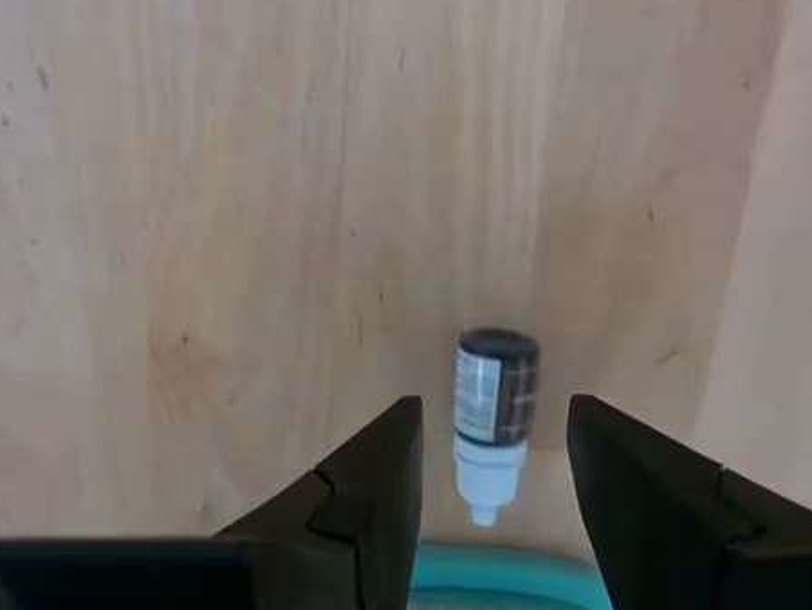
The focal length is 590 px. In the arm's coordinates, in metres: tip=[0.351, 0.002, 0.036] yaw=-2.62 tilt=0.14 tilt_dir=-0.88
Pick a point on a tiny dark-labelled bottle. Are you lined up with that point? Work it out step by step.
Tiny dark-labelled bottle: at (495, 403)
Going straight down, the gripper lands at: (487, 376)
Error right in the picture: about 0.002 m
Error up in the picture: about -0.006 m
Picture right, in the arm's axes = (cos(yaw), sin(yaw)) = (cos(-2.62), sin(-2.62)) = (-0.867, -0.498)
Picture up, in the arm's axes = (-sin(yaw), cos(yaw)) = (0.498, -0.867)
Move = error right * picture right + error up * picture up = 0.002 * (-0.867, -0.498) + (-0.006) * (0.498, -0.867) = (-0.005, 0.004) m
Target = tip + move = (0.351, 0.002) + (-0.005, 0.004) = (0.346, 0.006) m
Distance to move = sqrt((-0.005)^2 + 0.004^2) = 0.006 m
Lined up (within 0.02 m)? 0.006 < 0.02, so yes
